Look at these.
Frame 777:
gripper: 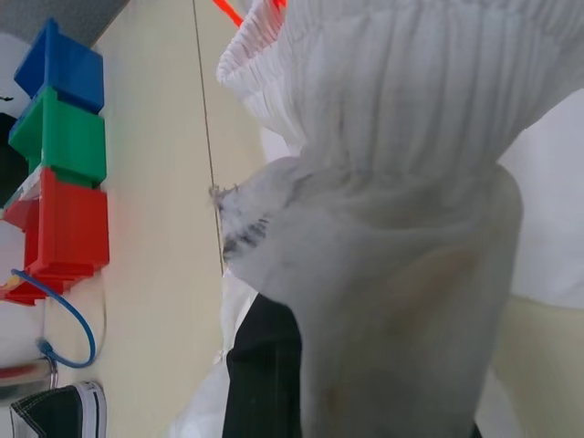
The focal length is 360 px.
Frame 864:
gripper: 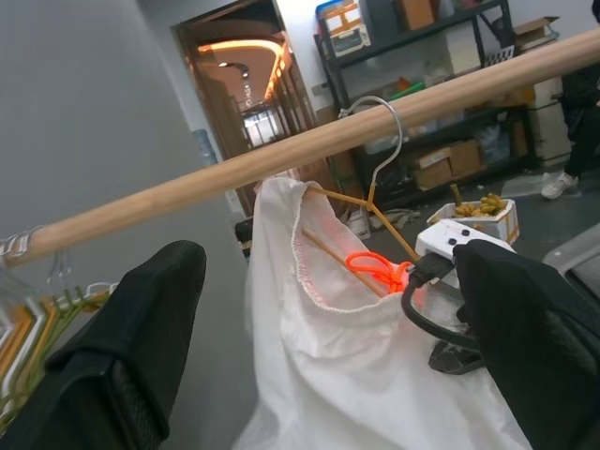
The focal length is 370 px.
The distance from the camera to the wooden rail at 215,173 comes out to thirty centimetres.
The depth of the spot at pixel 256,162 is twenty-nine centimetres.
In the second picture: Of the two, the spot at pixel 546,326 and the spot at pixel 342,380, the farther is the spot at pixel 342,380.
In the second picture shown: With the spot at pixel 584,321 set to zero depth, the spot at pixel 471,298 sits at three centimetres.
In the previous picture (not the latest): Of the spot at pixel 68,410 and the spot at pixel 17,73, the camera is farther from the spot at pixel 17,73.
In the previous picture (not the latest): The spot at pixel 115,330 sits forty centimetres from the camera.
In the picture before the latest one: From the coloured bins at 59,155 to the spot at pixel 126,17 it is twenty-five centimetres.
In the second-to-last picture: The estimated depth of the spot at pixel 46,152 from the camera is forty-two centimetres.
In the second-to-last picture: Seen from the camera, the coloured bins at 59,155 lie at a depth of forty-three centimetres.
